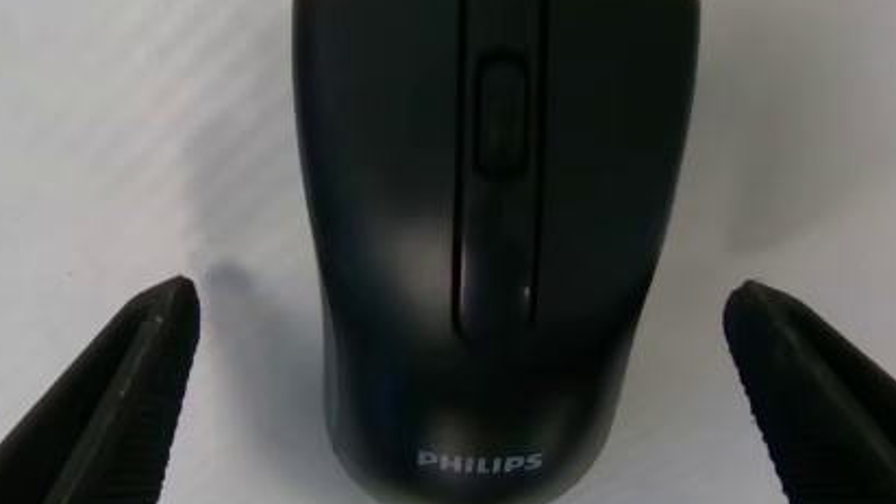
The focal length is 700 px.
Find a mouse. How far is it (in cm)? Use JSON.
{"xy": [494, 51], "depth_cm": 9.5}
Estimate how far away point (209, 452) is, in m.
0.16
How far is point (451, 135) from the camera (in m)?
0.10
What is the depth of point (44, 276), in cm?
13.8
